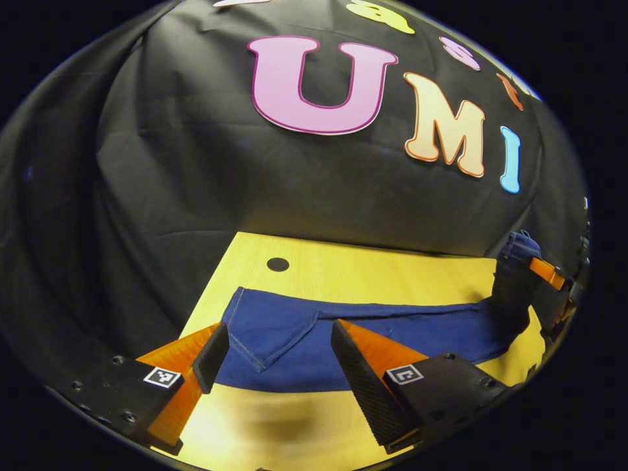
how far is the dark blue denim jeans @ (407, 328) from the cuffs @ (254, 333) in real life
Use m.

0.30 meters.

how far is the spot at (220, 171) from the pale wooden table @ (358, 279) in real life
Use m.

0.45 meters.

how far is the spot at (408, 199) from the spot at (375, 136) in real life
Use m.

0.21 meters.

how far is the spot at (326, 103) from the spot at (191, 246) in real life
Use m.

0.57 meters.

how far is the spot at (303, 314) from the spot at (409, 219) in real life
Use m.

0.42 meters.

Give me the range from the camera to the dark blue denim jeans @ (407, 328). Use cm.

36 centimeters.

